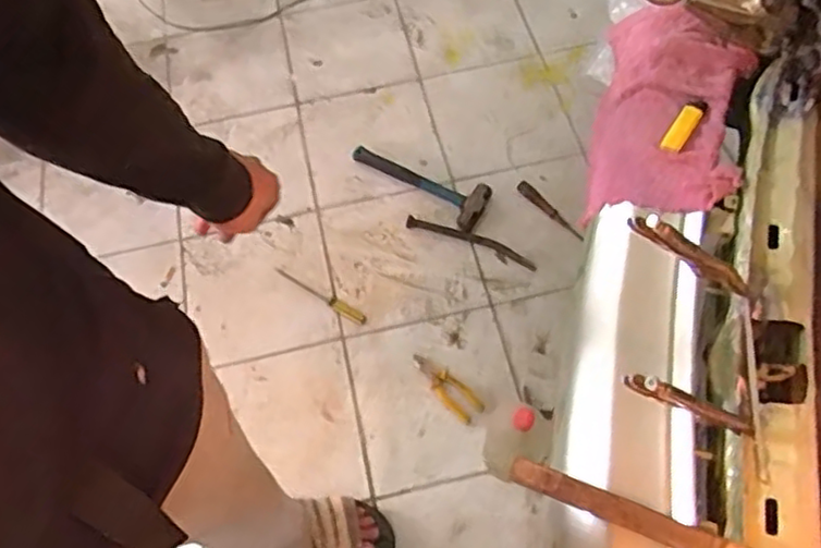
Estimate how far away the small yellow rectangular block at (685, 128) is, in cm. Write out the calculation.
Edges: (698, 104), (667, 152)
Actual size across the view ≈ 6.8 cm
Apparent size = sqrt((698 - 667)^2 + (152 - 104)^2) = 57 px
Focal length ≈ 720 px
Distance from the camera = focal length * actual size / apparent size = 720 * 6.8 / 57 = 85.9 cm
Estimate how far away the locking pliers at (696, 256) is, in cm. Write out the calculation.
Edges: (632, 216), (749, 296)
Actual size across the view ≈ 13.2 cm
Apparent size = sqrt((749 - 632)^2 + (296 - 216)^2) = 142 px
Distance from the camera = focal length * actual size / apparent size = 720 * 13.2 / 142 = 66.9 cm
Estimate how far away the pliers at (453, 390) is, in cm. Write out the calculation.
Edges: (413, 355), (476, 416)
Actual size across the view ≈ 16.5 cm
Apparent size = sqrt((476 - 413)^2 + (416 - 355)^2) = 88 px
Distance from the camera = focal length * actual size / apparent size = 720 * 16.5 / 88 = 135.0 cm
